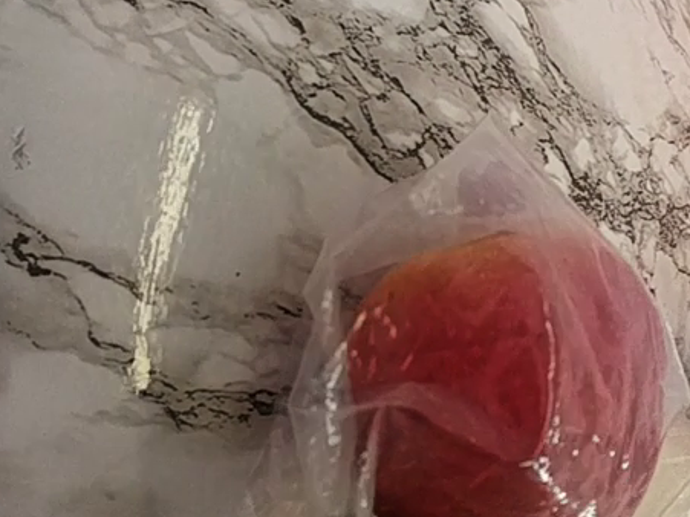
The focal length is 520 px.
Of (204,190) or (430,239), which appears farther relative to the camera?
(430,239)

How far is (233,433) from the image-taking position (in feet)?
0.349

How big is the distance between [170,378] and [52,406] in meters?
0.025

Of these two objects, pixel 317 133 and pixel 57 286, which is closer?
pixel 57 286

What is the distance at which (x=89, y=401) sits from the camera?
9.0cm

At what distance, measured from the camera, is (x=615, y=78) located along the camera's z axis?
0.203 meters

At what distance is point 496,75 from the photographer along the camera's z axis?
155 millimetres

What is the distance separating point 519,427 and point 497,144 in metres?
0.094

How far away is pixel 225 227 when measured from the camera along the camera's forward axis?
0.107 metres

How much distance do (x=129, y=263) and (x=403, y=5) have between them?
0.102 metres

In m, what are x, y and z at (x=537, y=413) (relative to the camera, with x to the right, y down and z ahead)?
(0.036, 0.029, 0.088)

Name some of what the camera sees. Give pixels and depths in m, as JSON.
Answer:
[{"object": "red fruit", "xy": [497, 398], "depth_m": 0.090}]

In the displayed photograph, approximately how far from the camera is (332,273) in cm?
12.1

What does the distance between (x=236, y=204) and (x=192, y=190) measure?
0.010 meters

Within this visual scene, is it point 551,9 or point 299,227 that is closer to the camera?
point 299,227

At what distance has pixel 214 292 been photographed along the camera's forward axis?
0.345 feet

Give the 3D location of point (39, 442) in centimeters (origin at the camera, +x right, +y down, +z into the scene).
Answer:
(-5.9, 3.6, 8.4)

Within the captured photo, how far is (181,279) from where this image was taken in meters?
0.101
